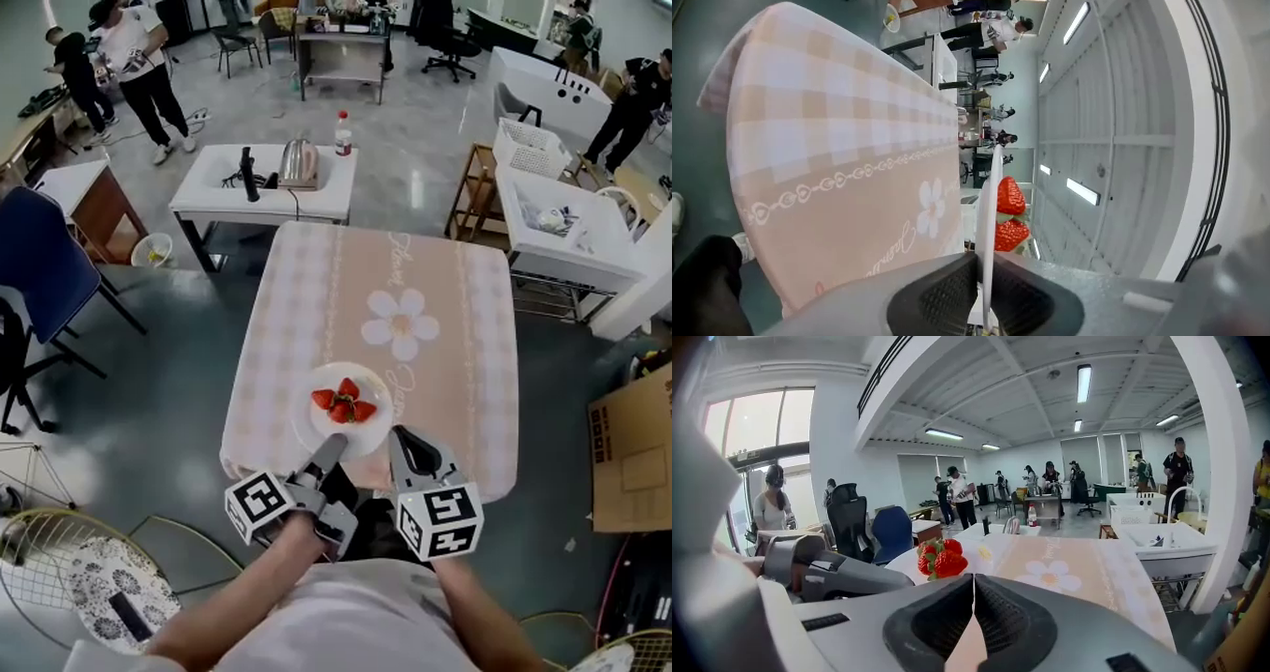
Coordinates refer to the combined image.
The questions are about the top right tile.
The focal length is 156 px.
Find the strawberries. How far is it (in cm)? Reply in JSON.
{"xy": [1007, 210], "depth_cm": 12.2}
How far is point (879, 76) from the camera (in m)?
0.200
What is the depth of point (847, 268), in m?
0.152
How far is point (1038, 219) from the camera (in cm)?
545.7
